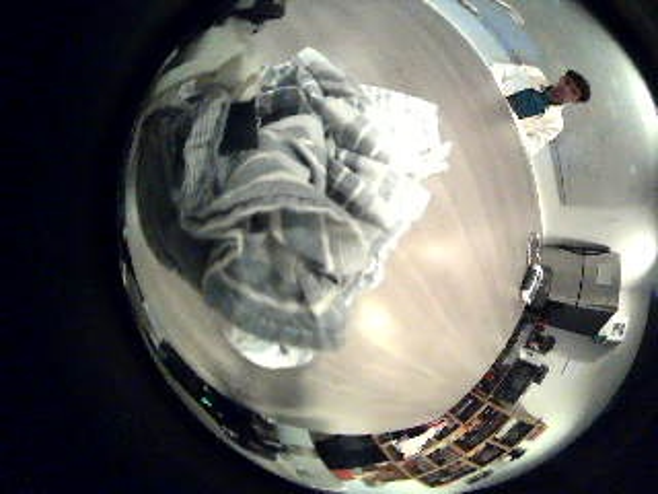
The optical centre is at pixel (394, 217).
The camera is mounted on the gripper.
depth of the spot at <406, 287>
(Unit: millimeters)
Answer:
209 mm.
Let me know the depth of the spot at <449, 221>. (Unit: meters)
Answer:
0.25 m.
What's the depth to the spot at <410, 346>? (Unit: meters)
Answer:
0.21 m.
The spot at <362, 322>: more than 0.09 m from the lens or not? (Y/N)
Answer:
Y.
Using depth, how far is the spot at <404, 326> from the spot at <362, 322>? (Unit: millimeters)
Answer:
73 mm.
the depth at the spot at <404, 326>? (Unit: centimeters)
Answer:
21 cm.
